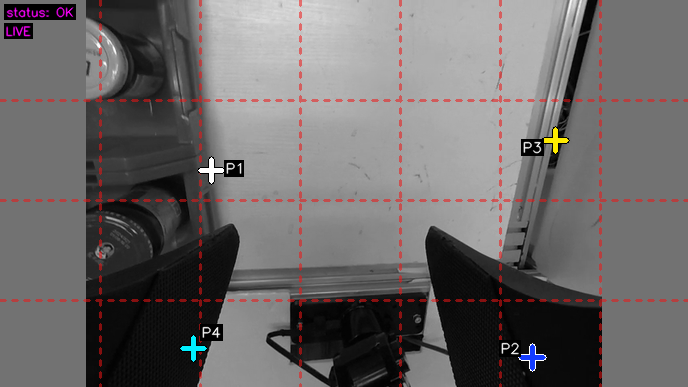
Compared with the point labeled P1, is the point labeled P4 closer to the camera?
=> Yes
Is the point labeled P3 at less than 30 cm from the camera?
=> No
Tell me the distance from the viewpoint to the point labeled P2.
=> 6.6 cm
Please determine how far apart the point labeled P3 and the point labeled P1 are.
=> 48.8 cm
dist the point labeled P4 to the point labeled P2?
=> 10.2 cm
